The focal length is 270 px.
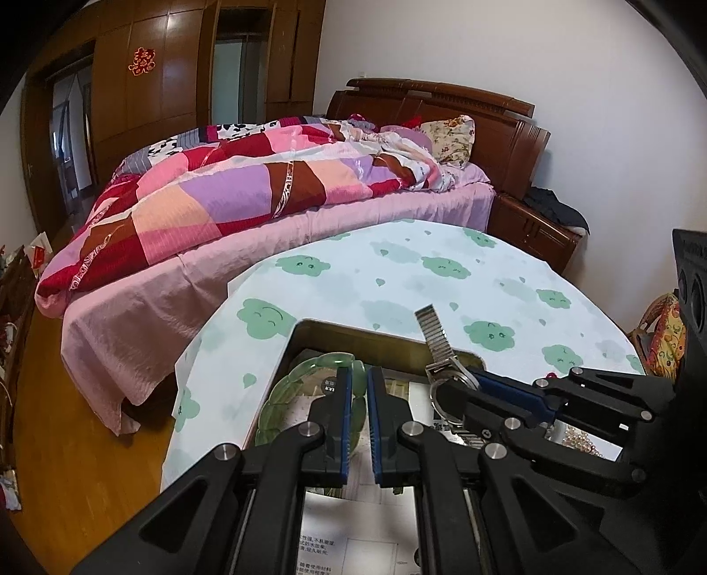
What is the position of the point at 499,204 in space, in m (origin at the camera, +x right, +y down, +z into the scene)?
(0.795, -0.560, 1.289)

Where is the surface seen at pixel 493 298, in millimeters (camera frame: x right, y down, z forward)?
(178, -8, 321)

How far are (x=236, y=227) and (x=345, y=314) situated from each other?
0.53 meters

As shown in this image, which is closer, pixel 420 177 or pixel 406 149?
pixel 420 177

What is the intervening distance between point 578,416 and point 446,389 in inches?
2.86

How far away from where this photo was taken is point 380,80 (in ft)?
5.76

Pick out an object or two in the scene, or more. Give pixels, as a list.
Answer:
- green bangle [301,376]

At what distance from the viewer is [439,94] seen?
4.727 ft

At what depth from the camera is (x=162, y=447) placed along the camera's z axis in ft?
2.02

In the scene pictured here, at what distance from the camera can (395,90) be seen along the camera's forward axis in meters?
1.70

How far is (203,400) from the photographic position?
0.18 metres

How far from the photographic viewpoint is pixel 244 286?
0.28 m

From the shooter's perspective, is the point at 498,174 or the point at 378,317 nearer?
the point at 378,317

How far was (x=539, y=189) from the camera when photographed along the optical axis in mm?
1295

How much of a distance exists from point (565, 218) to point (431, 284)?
137.5 centimetres

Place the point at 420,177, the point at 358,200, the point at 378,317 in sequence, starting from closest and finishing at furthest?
the point at 378,317 → the point at 358,200 → the point at 420,177

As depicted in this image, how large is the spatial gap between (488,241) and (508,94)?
1.63m

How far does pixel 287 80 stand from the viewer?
226.4 cm
